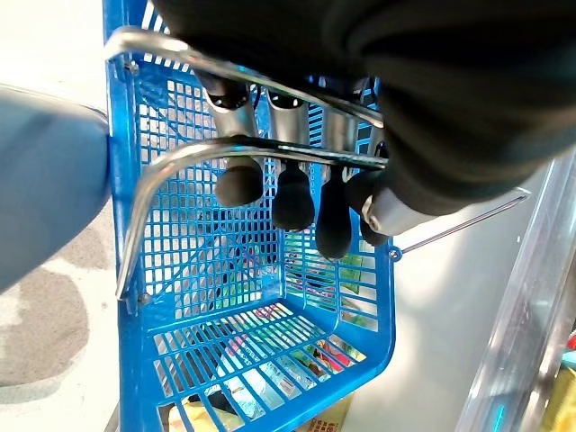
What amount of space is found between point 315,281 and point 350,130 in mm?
306

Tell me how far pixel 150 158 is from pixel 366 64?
31.6cm

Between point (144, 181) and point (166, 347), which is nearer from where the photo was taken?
point (144, 181)

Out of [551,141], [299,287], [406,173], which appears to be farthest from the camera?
[299,287]

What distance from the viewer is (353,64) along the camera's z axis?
0.209 feet

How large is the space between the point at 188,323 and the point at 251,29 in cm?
35.3

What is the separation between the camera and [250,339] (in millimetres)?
342

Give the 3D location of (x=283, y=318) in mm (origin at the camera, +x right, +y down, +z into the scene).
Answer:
(-16, 123, 402)

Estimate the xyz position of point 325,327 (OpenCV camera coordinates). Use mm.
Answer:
(42, 129, 382)

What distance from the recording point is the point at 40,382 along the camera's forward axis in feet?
2.849

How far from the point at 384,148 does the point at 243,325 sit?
1.039ft

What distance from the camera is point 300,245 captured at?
0.427m

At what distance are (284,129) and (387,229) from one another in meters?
0.063

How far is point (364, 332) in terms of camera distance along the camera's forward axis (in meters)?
0.339

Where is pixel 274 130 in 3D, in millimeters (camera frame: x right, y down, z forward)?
(-9, -46, 129)

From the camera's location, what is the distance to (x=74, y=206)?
181 millimetres

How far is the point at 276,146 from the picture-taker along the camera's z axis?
0.106 metres

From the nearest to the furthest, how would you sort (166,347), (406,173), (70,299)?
1. (406,173)
2. (166,347)
3. (70,299)

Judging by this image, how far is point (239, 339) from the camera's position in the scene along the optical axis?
338 millimetres

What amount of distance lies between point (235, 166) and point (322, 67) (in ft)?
0.181

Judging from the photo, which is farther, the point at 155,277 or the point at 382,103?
the point at 155,277

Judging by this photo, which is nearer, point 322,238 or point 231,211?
point 322,238

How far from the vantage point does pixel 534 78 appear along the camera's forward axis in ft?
0.141
